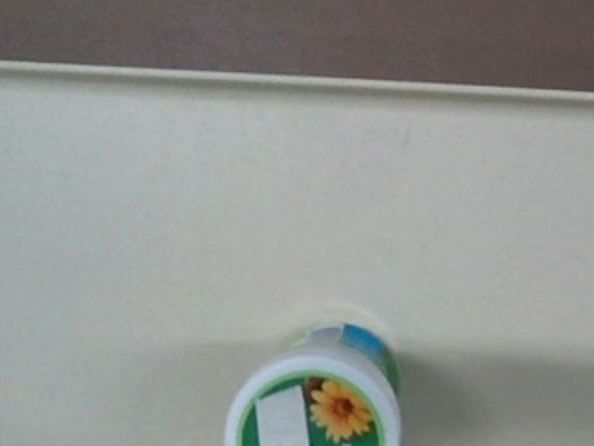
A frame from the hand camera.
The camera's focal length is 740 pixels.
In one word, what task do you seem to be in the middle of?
Grasping

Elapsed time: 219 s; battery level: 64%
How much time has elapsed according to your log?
219 s

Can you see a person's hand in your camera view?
No, there is no hand in view.

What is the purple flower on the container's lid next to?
The flower on the lid is actually yellow-orange, and it is next to a pale rectangular patch.

From where this photo was taken, how far away is the small cylindrical green gum bottle near (315, 429) in meters? Round it.
0.22 metres.

What's the z-distance of the spot at pixel (593, 182) from the camera in meters? Round it.
0.29 metres.

What's the camera depth reading for the spot at pixel (63, 283) in meters? Round it.
0.33 metres.

